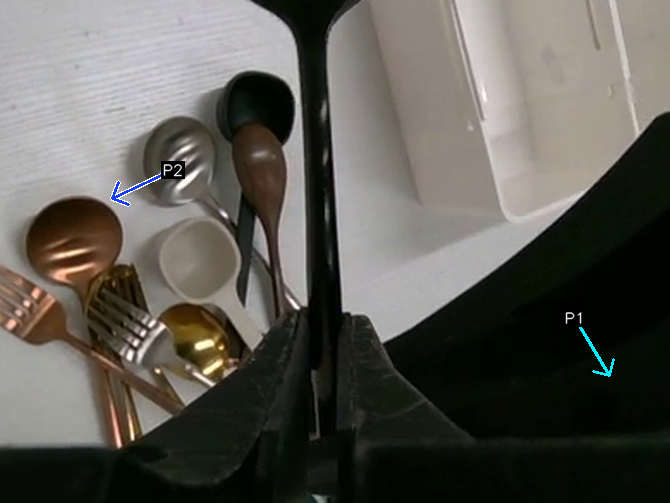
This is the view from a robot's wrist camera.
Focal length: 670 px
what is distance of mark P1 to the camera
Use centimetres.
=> Roughly 13.1 cm.
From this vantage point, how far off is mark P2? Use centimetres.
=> Roughly 37.5 cm.
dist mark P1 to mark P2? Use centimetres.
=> Roughly 30.7 cm.
